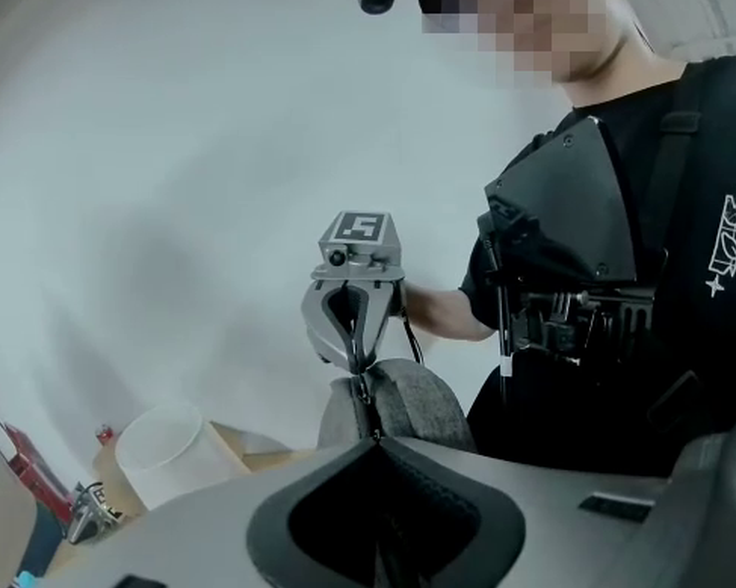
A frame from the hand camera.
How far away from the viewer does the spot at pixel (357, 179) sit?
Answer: Close to 48.0 cm.
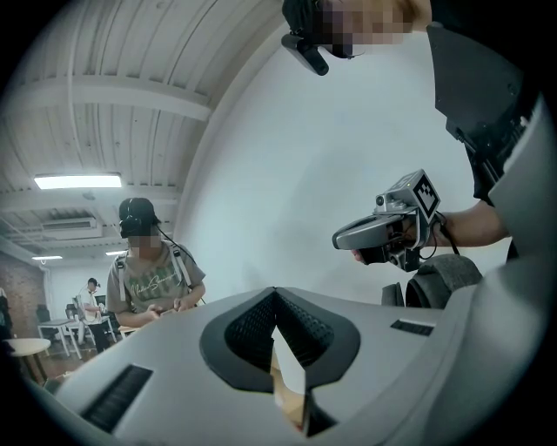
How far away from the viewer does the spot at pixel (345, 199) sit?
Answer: Close to 47.4 cm.
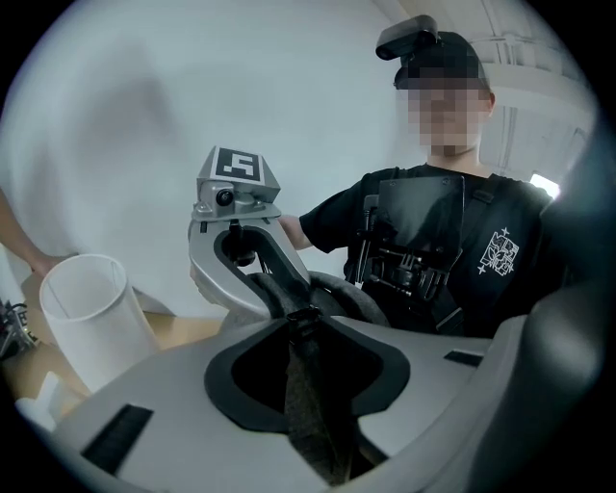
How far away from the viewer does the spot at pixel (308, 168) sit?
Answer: Close to 47.4 cm.
